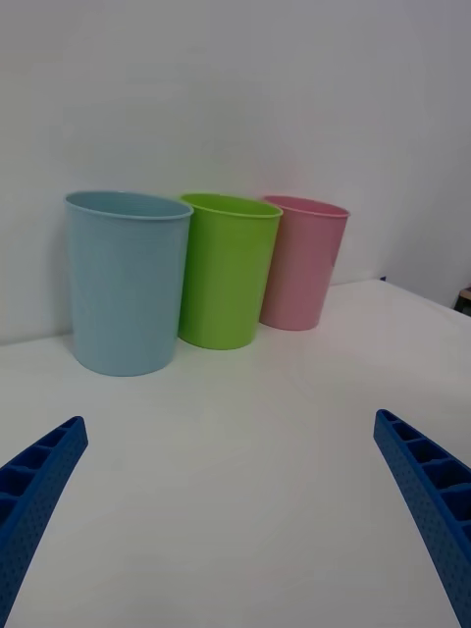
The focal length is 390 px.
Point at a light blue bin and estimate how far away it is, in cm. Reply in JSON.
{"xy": [127, 267], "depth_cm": 46.8}
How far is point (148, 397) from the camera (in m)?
0.503
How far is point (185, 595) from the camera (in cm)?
29.6
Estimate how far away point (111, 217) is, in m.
0.434
